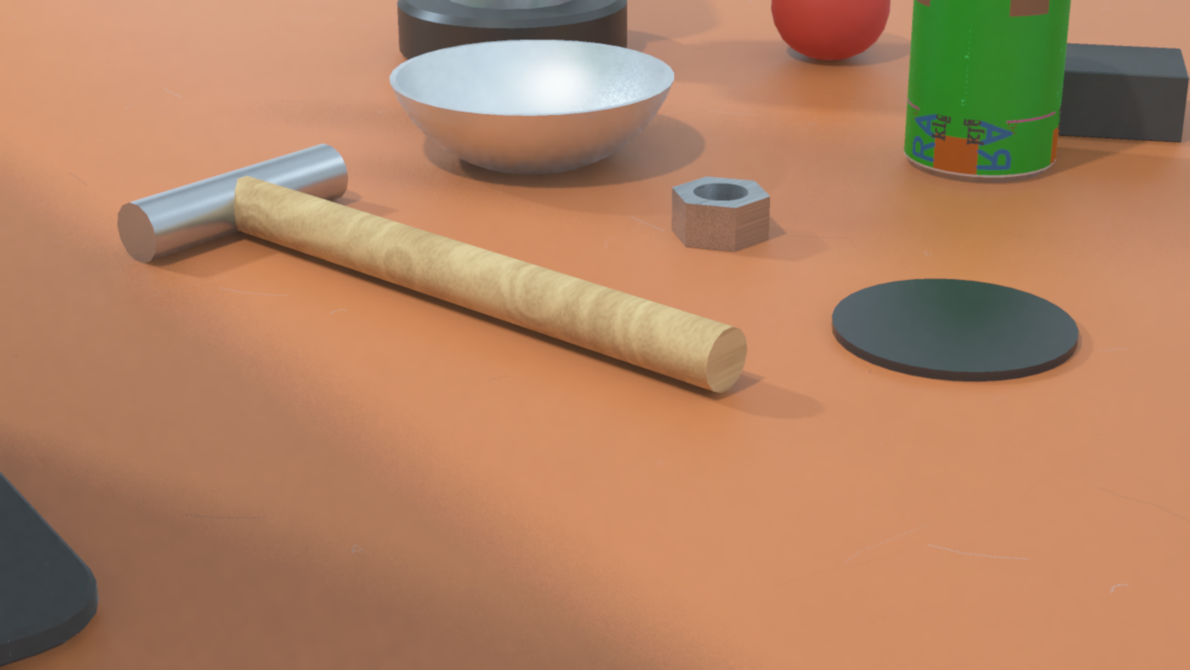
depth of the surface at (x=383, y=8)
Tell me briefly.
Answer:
Somewhere near 125.5cm.
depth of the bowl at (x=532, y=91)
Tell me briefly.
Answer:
Somewhere near 100.4cm.
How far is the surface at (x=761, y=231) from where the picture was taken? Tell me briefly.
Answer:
About 84.2cm from the camera.
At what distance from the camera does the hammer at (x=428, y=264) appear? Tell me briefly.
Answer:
76.7cm.
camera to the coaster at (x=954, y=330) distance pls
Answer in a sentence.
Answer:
It's roughly 74.2cm from the lens.
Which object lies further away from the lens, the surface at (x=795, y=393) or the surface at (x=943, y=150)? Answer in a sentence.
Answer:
The surface at (x=943, y=150) lies farther out.
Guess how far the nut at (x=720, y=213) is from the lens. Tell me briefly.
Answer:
Around 82.8cm.
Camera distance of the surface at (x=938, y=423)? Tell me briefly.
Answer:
Maybe 67.4cm.
